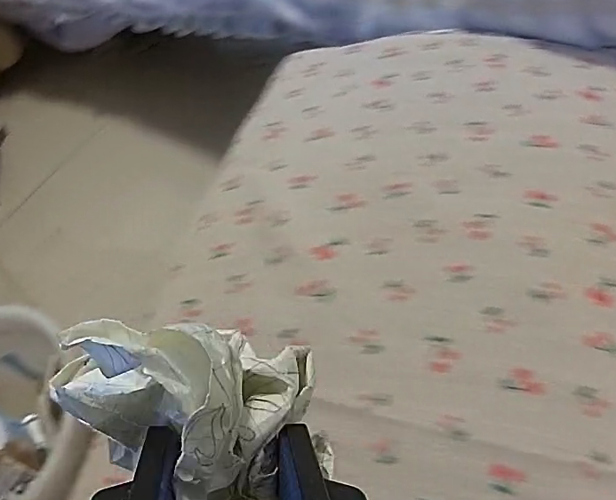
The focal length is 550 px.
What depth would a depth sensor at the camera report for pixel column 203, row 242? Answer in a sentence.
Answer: Looking through the camera, pixel column 203, row 242 is about 0.353 m away.
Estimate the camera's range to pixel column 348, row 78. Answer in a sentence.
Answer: Looking through the camera, pixel column 348, row 78 is about 0.414 m away.
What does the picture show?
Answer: A gripper holds a crumpled piece of paper near a surface covered in flower-patterned cloth, with a tiled floor to the left.
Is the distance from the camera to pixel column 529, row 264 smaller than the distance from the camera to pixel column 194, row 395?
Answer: nope
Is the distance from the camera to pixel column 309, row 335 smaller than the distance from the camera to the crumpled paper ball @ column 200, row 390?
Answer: nope
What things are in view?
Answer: Crumpled paper, black gripper fingers, a floral cloth, a bluish-purple fabric, a tiled floor and part of a pale round rim.
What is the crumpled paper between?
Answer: The black gripper fingers
